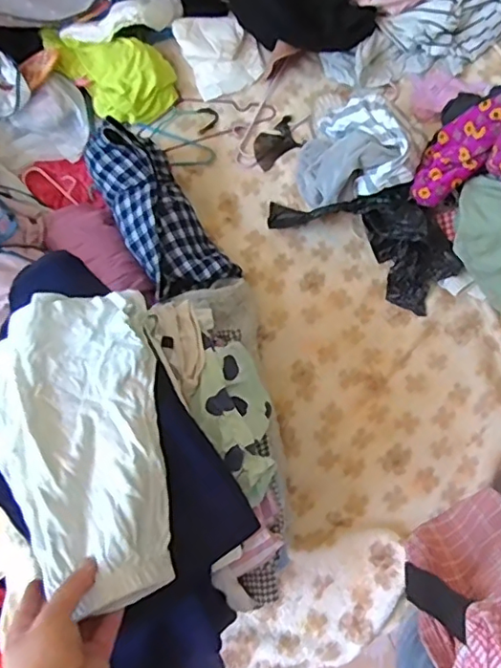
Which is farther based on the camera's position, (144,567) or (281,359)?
(281,359)

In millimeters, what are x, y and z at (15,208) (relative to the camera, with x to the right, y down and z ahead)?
(-323, -178, 837)

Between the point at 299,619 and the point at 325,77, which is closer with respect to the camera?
the point at 299,619

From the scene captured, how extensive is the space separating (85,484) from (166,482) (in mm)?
71

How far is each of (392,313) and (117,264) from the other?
40.4cm

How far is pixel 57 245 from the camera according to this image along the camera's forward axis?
0.844 m

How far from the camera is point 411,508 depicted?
2.410 ft

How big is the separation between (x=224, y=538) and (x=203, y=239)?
1.412 ft

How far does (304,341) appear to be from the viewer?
2.680ft

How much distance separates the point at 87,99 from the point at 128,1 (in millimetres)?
172

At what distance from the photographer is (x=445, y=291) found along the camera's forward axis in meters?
0.784

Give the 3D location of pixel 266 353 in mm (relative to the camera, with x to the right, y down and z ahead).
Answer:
(28, 28, 818)

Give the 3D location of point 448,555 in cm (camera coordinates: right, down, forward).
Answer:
(20.3, 22.5, 54.5)

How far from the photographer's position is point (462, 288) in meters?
0.773

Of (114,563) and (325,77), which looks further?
(325,77)

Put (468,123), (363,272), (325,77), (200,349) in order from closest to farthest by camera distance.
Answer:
(200,349) → (468,123) → (363,272) → (325,77)

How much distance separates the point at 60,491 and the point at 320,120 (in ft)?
2.145

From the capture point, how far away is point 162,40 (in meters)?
0.964

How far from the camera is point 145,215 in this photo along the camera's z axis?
0.795 metres

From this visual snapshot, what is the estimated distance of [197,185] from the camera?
0.908 metres

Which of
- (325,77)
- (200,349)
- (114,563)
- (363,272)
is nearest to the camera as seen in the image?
(114,563)

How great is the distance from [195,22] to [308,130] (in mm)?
269

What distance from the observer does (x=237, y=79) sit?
0.937 metres
